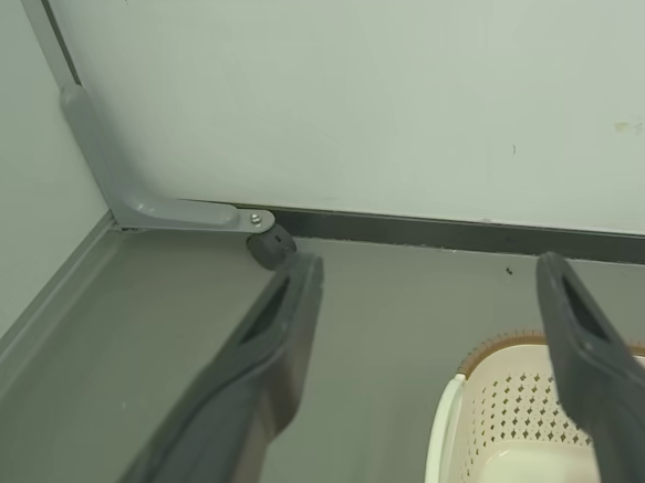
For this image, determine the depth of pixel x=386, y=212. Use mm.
It's about 717 millimeters away.
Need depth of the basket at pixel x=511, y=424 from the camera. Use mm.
Depth: 489 millimeters.
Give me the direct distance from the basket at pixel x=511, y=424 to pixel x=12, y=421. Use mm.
~518 millimeters
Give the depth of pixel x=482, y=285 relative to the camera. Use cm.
About 66.7 centimeters from the camera.
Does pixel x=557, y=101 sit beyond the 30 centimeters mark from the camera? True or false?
true
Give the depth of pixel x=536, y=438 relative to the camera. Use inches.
Roughly 19.4 inches from the viewpoint.
